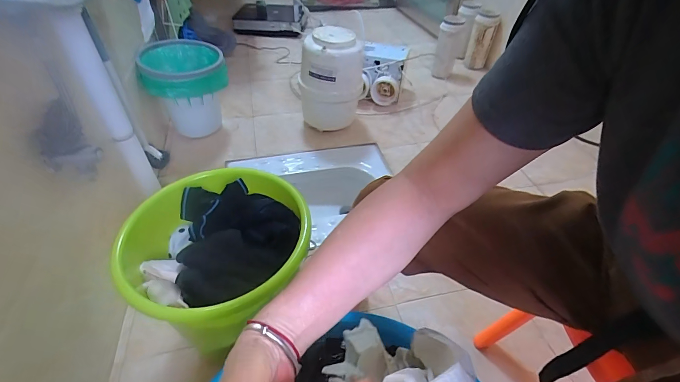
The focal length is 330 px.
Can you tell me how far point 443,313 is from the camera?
798mm

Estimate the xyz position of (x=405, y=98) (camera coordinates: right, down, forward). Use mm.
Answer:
(296, -420, 1495)

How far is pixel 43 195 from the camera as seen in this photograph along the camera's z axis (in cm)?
57.0

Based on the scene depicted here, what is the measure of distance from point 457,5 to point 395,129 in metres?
0.872

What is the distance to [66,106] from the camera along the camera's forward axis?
0.608 metres

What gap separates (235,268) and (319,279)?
0.288 metres

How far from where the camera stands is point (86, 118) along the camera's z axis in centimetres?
70.9

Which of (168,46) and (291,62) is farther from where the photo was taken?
(291,62)

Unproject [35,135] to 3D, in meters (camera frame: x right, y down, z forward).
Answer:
(-0.524, -0.096, 0.570)

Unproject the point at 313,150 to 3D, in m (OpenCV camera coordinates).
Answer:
(-0.098, -0.153, 1.234)

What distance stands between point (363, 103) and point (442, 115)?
0.340 meters

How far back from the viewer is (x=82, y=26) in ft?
2.028

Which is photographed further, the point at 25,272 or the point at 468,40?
the point at 468,40

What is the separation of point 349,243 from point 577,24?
23.4 cm

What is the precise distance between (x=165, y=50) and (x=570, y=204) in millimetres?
1222

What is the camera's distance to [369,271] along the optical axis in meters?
0.316

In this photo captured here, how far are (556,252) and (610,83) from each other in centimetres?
28.0

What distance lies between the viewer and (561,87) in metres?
0.233

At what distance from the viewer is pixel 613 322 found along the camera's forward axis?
394mm

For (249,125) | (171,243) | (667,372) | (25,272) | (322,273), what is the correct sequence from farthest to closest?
(249,125) > (171,243) > (25,272) > (667,372) > (322,273)

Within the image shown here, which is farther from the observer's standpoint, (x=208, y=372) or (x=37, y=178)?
(x=208, y=372)

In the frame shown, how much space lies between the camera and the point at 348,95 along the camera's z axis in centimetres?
122.5

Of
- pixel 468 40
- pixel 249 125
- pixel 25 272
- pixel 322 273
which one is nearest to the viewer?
pixel 322 273
